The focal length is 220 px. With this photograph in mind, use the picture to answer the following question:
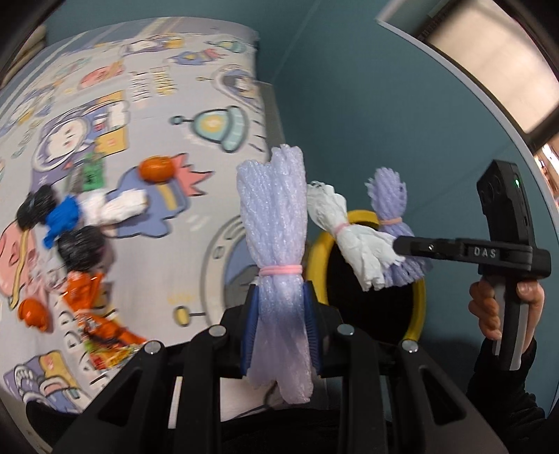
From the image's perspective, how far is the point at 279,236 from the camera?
11.3 cm

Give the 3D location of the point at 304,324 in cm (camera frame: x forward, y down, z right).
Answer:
(10.9, 4.7, 1.3)

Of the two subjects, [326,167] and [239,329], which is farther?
[326,167]

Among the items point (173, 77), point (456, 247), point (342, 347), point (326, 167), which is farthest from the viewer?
point (326, 167)

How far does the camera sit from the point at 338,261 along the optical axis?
0.330 m

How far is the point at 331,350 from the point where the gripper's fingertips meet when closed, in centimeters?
6.3

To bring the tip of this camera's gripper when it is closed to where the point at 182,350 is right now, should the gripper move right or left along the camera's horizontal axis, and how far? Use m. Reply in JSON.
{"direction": "left", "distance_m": 0.038}

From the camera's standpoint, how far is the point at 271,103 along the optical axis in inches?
50.55

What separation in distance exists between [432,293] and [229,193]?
1.575 ft

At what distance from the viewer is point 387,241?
0.638ft

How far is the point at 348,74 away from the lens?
2.065ft

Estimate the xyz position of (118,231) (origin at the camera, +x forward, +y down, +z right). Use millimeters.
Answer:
(250, -9, -237)

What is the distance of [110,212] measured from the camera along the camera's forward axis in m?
0.234

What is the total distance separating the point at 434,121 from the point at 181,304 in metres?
0.638

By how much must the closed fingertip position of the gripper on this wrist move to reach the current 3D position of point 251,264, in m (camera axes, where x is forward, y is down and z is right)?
(0.181, 0.005, -0.041)

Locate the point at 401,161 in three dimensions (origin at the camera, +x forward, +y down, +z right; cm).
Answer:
(47.9, -20.1, 32.3)

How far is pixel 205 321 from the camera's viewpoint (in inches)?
10.01

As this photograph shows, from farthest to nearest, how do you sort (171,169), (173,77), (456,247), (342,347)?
(173,77) → (171,169) → (456,247) → (342,347)

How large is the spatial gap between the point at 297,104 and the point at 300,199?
1150mm

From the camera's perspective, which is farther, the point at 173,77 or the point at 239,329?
the point at 173,77

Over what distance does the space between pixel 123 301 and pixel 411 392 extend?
0.304 m

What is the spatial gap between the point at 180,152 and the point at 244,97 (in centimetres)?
27.5

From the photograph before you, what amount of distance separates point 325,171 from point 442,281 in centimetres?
59.1

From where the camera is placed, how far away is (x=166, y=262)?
0.264 metres

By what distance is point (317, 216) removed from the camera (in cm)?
25.0

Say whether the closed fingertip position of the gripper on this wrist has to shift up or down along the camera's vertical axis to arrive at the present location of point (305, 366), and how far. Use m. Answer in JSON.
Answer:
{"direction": "down", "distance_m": 0.036}
